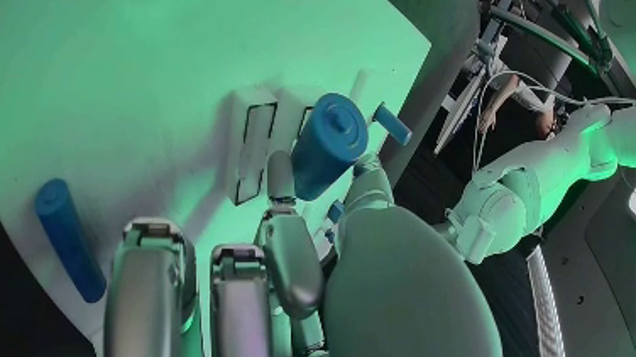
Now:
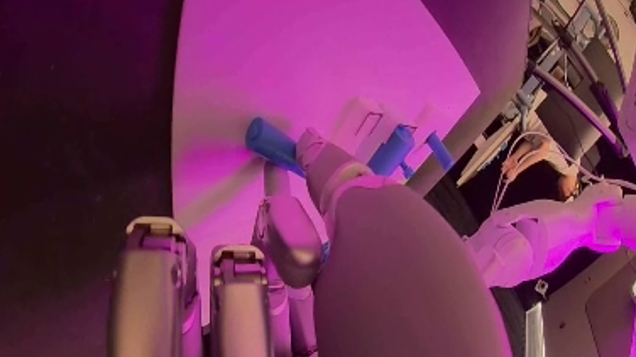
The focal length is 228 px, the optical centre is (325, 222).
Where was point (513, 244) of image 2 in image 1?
[502, 204]
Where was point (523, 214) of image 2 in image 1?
[507, 166]
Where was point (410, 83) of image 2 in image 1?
[320, 50]
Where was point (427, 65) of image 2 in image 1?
[339, 18]
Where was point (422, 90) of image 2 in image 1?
[344, 55]
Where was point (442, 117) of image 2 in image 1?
[385, 83]
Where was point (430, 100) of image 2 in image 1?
[363, 66]
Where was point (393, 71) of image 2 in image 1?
[283, 40]
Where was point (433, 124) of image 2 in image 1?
[377, 94]
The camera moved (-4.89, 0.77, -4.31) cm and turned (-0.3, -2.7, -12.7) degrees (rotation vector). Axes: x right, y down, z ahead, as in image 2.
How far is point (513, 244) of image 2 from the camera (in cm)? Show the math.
In image 1: (502, 204)
Lens distortion: too large to triangulate
Estimated depth ≈ 29.2 cm
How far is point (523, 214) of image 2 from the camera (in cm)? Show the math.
In image 1: (507, 166)
Lens distortion: too large to triangulate
Estimated depth ≈ 30.9 cm
